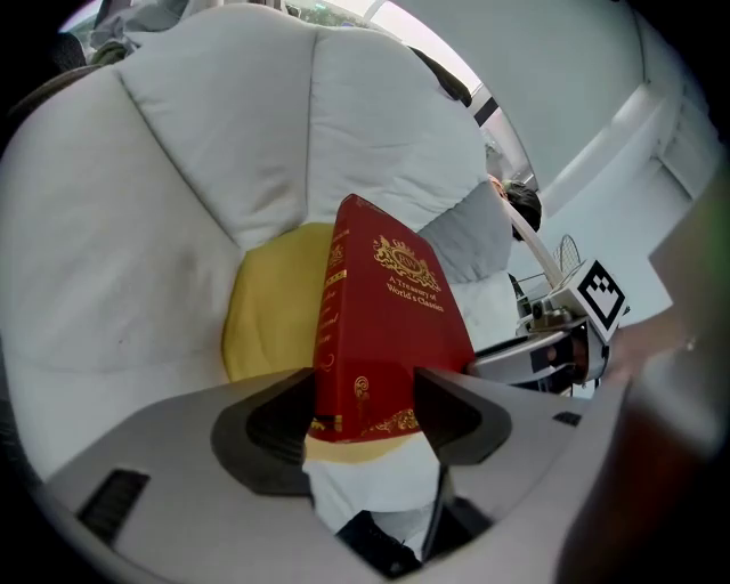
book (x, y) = (388, 331)
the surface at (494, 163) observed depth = 99.6 centimeters.
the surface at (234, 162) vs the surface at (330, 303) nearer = The surface at (330, 303).
